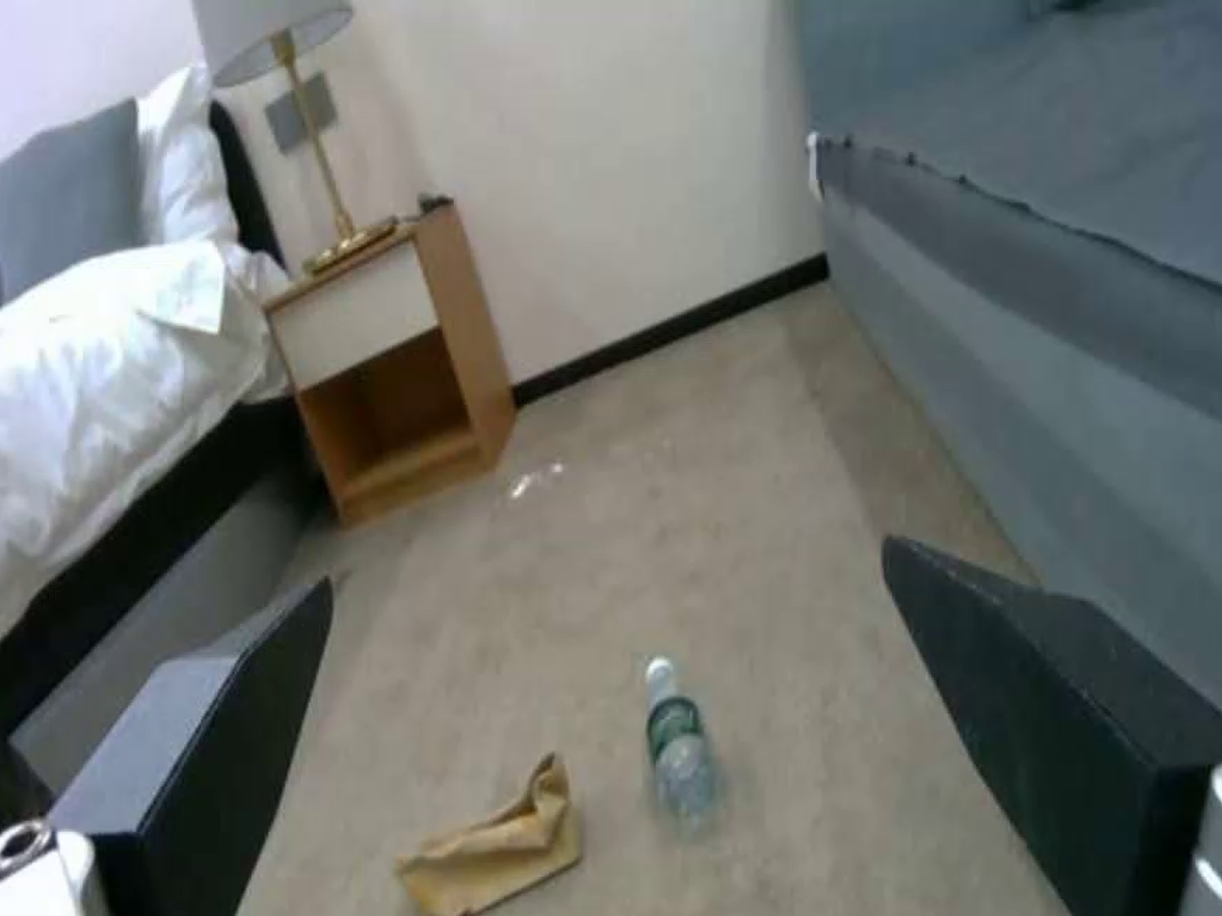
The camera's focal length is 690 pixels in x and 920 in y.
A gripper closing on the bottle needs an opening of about 2.3 inches.
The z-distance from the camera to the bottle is 24.9 inches.
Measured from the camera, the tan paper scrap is 26.0 inches away.
